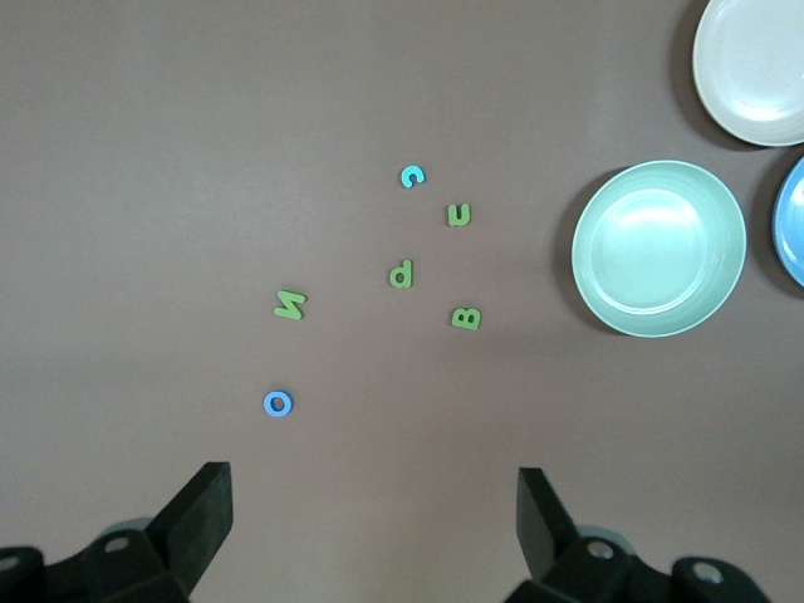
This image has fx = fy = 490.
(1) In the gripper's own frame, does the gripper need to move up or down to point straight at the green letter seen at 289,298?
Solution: up
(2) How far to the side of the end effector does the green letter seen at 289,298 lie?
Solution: left 126 millimeters
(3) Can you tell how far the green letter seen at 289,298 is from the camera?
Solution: 568 millimeters
